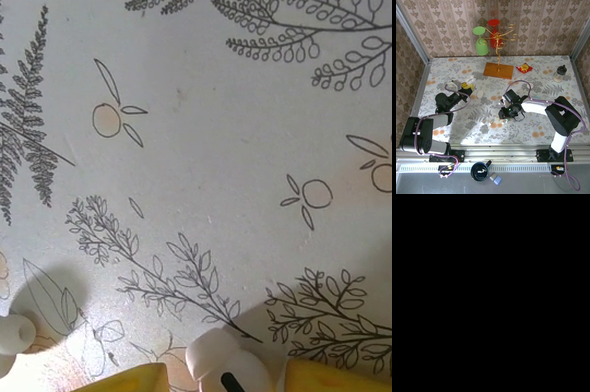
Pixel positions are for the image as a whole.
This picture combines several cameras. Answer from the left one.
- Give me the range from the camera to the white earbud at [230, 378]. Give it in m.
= 0.084
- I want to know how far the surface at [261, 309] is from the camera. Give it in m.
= 0.091
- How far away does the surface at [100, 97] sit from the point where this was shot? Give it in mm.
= 102
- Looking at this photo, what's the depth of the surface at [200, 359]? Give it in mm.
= 89
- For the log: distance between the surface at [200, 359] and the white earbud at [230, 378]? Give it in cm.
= 0.9
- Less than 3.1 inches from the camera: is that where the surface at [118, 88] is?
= No.
